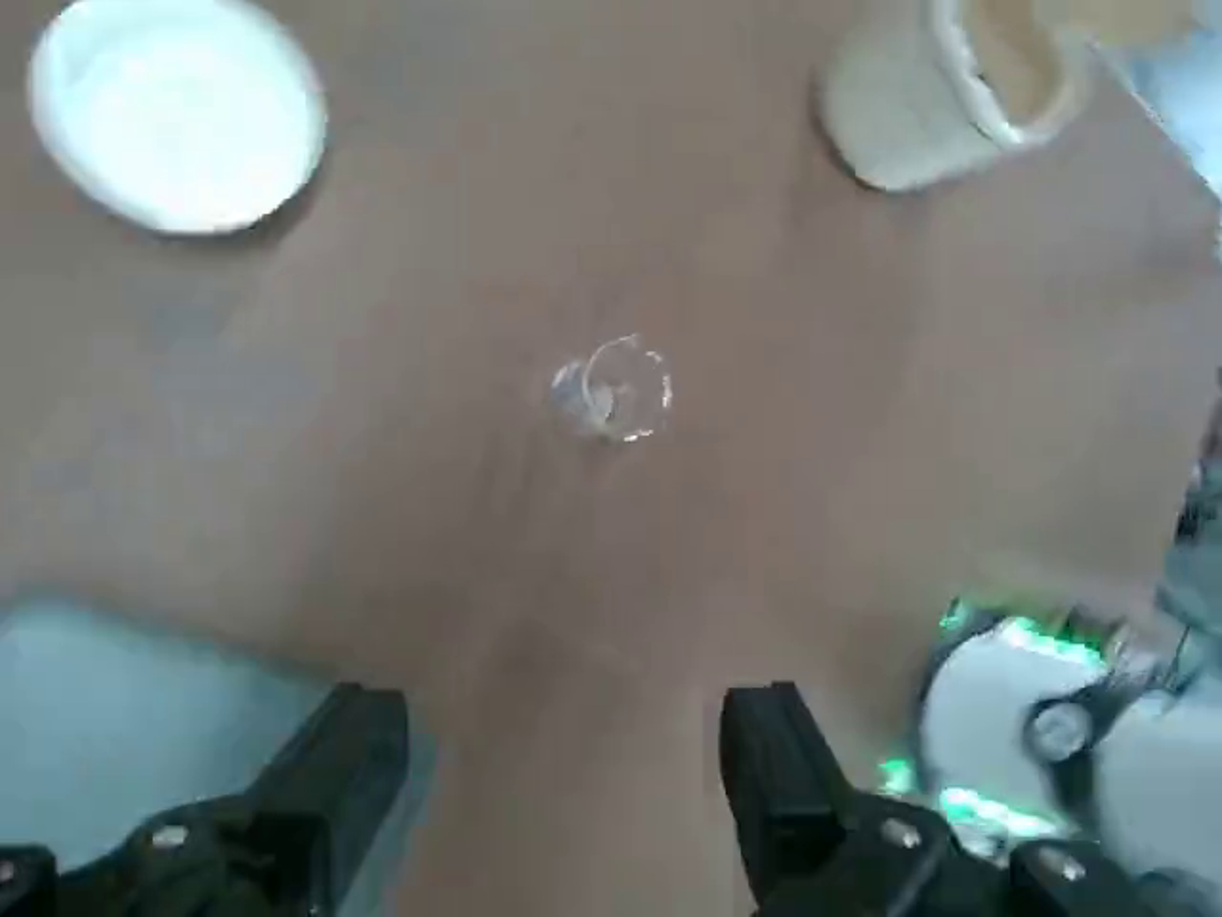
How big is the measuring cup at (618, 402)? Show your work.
True span: about 6.6 cm
Edge pixels: (594, 353), (636, 438)
Span in the image = sqrt((636 - 594)^2 + (438 - 353)^2) = 95 px
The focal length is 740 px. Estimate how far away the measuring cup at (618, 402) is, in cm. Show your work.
Depth = focal length * true span / span in the image = 740 * 6.6 / 95 = 51.4 cm
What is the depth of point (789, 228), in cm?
57.8
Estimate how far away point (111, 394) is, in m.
0.39
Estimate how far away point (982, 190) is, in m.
0.68
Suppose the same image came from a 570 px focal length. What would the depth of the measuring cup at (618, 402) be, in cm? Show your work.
Depth = focal length * true span / span in the image = 570 * 6.6 / 95 = 39.6 cm
